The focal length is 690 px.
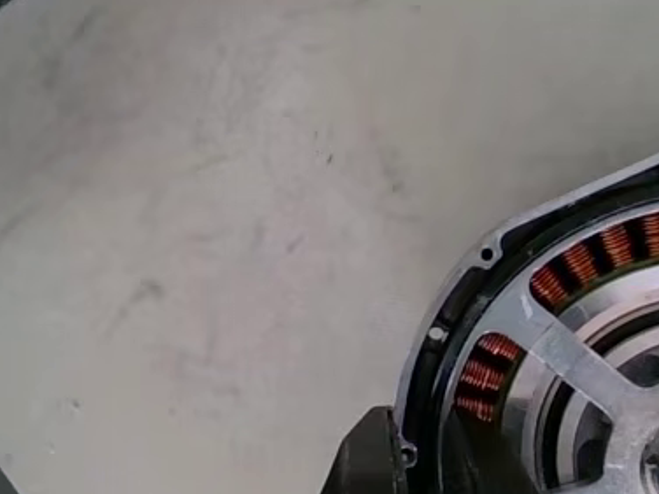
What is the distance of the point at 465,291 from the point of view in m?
0.097

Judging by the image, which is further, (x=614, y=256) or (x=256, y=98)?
(x=256, y=98)

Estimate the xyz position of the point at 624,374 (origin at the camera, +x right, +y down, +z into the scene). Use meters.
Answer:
(0.040, 0.017, 0.093)

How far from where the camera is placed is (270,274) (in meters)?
0.177

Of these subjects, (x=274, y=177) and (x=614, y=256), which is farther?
(x=274, y=177)

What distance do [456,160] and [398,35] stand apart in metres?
0.032

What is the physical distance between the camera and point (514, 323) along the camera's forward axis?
9.2 centimetres

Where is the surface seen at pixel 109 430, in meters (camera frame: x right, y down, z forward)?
(-0.065, 0.054, 0.198)

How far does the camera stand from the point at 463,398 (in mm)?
95

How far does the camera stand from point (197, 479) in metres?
0.187

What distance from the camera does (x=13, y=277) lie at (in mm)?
209

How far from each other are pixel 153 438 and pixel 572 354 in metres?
0.137

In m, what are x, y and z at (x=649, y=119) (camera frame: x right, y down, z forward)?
(0.064, -0.025, 0.143)

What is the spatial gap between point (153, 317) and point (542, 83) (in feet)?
0.381

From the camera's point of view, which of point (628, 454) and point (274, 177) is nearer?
point (628, 454)

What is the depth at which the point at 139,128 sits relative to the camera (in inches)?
7.56

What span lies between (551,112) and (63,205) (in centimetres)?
13.6

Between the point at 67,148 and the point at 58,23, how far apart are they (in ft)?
0.117

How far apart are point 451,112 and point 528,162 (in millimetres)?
21

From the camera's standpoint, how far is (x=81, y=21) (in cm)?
19.8

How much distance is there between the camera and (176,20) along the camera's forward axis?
0.187 m
